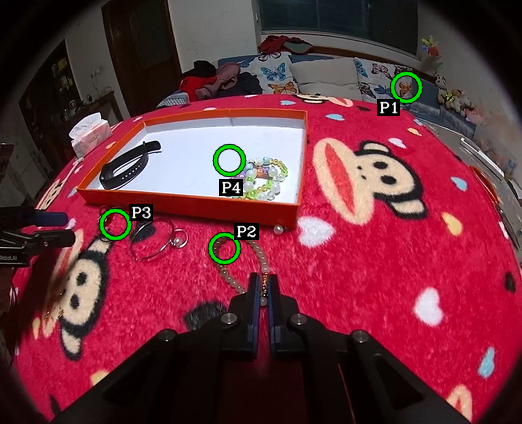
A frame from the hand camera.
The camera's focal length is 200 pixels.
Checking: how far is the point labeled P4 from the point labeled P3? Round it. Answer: 15 cm
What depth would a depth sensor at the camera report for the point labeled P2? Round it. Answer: 16 cm
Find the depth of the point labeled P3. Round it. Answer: 18 cm
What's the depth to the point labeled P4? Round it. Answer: 23 cm
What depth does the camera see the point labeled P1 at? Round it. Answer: 113 cm
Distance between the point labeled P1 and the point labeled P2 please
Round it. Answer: 208 cm
